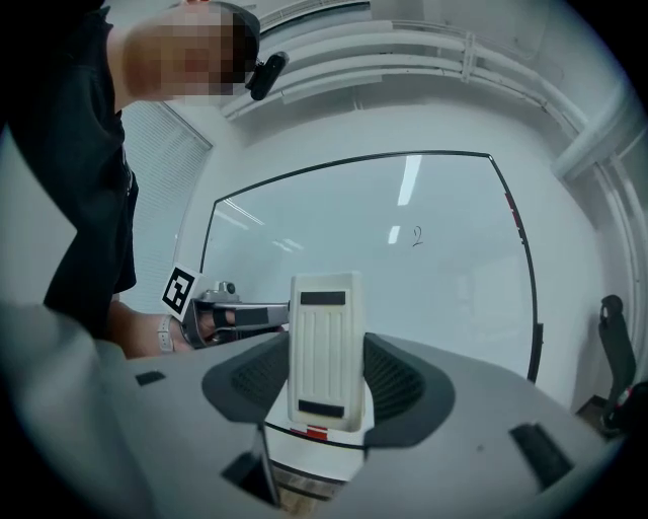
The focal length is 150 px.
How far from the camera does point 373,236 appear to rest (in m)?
0.40

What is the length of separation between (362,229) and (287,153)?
100.5cm

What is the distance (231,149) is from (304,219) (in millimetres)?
1282

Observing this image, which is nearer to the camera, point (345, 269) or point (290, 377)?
point (290, 377)

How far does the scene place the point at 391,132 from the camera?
80.6cm

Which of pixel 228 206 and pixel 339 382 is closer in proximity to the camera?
pixel 339 382

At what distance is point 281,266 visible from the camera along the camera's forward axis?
464 millimetres

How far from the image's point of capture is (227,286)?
22.8 cm

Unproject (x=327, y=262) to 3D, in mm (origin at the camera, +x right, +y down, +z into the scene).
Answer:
(7, 10, 422)

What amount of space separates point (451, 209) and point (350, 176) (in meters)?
0.32

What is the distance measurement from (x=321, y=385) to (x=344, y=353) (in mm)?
29

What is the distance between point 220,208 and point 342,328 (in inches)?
31.96

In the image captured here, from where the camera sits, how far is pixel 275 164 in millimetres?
1008

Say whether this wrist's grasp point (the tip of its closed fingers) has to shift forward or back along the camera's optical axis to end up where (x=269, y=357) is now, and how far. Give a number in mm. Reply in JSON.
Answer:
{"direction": "back", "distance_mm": 25}

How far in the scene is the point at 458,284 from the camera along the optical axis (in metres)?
0.31

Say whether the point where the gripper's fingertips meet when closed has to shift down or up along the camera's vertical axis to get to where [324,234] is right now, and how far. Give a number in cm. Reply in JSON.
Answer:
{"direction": "up", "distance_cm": 12.2}

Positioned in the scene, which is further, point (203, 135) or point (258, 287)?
point (203, 135)

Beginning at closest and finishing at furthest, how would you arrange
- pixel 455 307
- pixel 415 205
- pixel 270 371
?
pixel 270 371, pixel 455 307, pixel 415 205

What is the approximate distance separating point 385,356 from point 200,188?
53.18 inches

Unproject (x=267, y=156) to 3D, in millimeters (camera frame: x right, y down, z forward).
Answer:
(-462, -824, 1067)

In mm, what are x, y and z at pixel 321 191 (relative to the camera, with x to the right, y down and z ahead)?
(-11, -223, 483)

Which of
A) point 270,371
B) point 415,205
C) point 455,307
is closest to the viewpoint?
point 270,371

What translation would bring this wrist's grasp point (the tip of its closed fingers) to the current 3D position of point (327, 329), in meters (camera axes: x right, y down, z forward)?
(0.009, -0.002, -0.003)

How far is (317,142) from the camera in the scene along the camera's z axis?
94.7 cm

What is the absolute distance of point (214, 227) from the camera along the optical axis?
62.6 cm

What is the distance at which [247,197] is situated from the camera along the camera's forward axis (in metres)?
0.59

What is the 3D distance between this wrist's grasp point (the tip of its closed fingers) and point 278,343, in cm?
2.8
